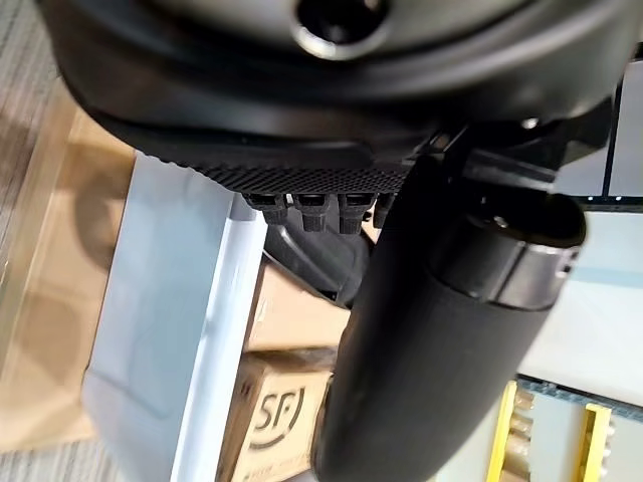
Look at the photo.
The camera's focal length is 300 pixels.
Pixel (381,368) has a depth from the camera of 7.2 cm.
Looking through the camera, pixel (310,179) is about 8.3 cm away.
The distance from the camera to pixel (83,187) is 40.3 cm.
